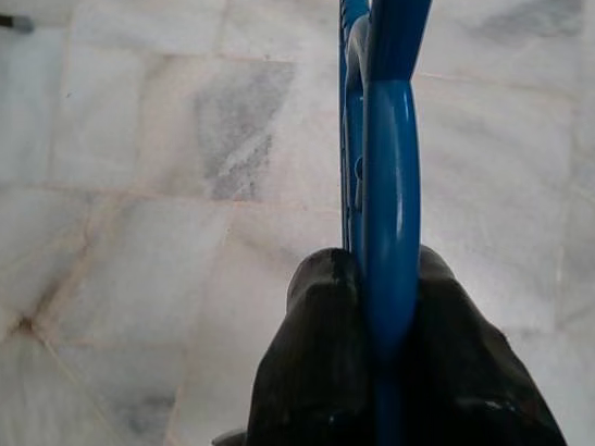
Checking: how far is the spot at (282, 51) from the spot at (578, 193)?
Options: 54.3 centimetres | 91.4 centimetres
54.3 centimetres
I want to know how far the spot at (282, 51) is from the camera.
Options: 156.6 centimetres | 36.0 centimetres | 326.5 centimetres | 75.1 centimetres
75.1 centimetres
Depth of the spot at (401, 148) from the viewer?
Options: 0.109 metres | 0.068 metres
0.068 metres
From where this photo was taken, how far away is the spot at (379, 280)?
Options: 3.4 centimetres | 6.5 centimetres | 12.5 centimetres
6.5 centimetres
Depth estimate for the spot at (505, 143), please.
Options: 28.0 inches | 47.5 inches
28.0 inches
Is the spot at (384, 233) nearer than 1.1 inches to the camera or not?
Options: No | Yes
No
